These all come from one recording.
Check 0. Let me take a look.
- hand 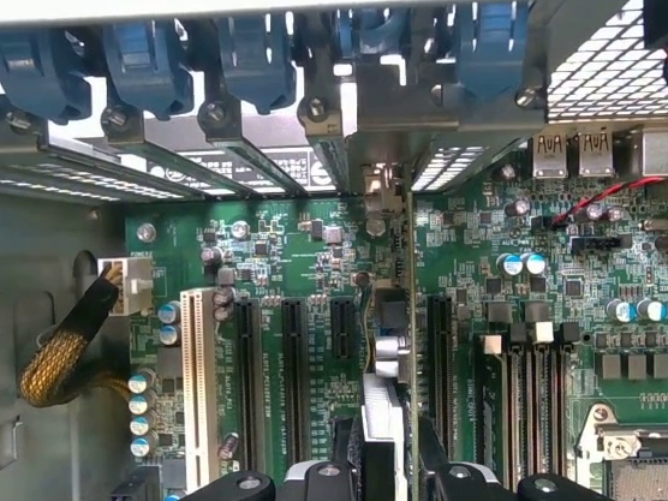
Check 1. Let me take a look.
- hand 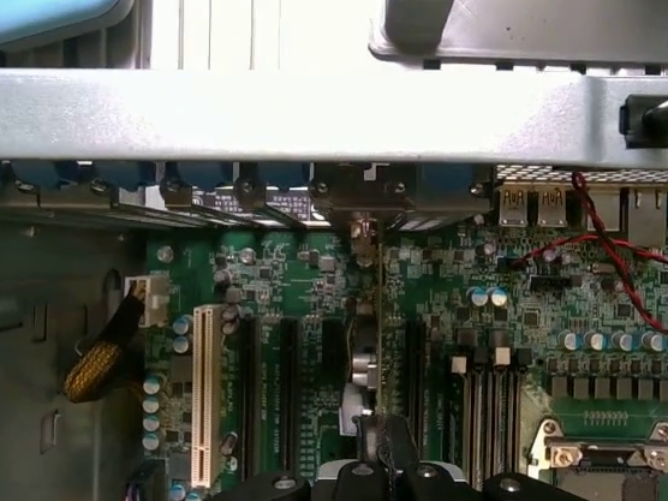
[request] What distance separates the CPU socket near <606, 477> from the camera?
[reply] 22.6 cm
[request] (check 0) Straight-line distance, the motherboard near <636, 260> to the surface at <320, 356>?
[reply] 14.1 cm
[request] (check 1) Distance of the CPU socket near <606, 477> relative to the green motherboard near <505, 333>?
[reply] 8.7 cm
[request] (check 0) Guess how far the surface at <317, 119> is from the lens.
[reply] 9.5 cm
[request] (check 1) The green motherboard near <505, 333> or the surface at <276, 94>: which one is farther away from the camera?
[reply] the green motherboard near <505, 333>
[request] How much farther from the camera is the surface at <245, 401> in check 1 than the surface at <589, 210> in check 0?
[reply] 4.6 cm
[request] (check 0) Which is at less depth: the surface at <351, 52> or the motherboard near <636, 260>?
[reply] the surface at <351, 52>
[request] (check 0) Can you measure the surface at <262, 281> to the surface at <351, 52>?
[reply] 13.2 cm
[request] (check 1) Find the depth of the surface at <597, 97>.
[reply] 8.3 cm
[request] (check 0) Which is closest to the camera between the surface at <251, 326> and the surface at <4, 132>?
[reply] the surface at <4, 132>
